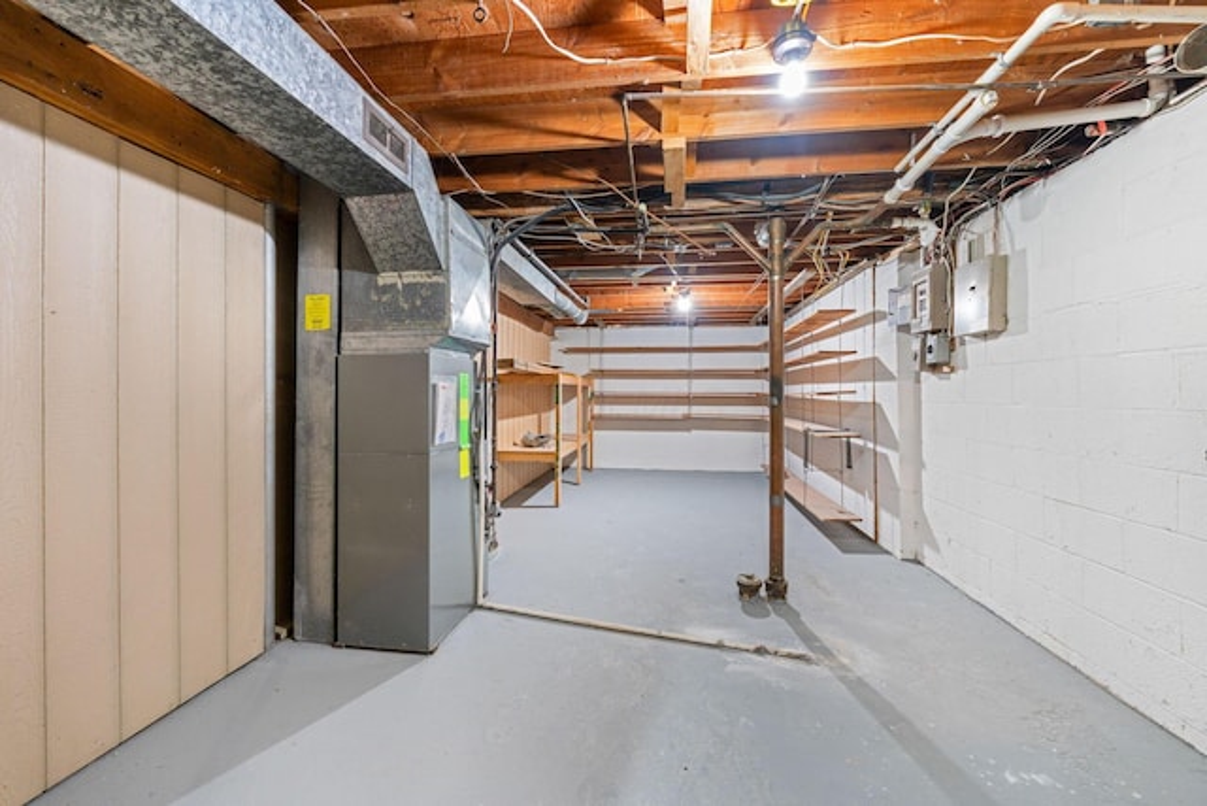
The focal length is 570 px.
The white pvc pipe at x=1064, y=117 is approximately 0.06 meters in width.
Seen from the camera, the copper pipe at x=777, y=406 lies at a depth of 3.07 meters.
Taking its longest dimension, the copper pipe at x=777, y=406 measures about 1.96 meters.
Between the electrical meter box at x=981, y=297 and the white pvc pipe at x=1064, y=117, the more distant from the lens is the electrical meter box.
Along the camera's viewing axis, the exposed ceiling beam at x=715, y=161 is 2.69 meters out.
